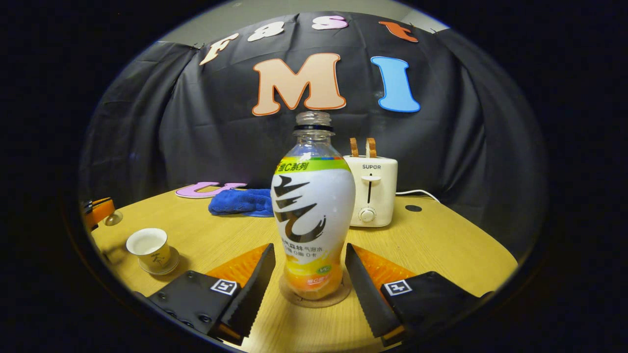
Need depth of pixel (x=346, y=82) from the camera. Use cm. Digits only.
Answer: 50.2
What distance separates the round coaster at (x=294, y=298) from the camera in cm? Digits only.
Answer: 13.7
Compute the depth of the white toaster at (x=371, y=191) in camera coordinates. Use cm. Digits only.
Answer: 32.4
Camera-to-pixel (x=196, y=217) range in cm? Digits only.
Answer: 34.9
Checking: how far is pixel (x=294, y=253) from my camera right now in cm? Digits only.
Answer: 11.3
